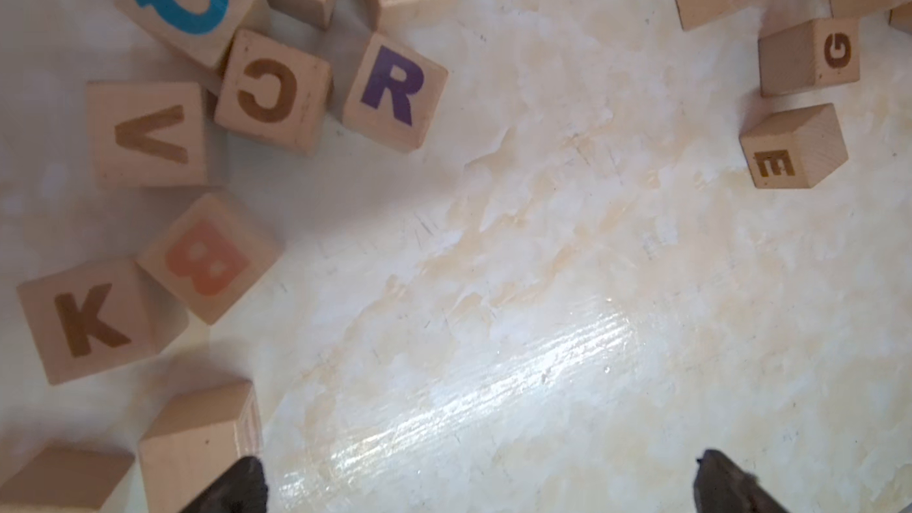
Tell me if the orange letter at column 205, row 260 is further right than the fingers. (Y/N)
N.
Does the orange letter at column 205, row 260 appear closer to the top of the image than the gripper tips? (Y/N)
Y.
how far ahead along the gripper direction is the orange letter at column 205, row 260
2.2in.
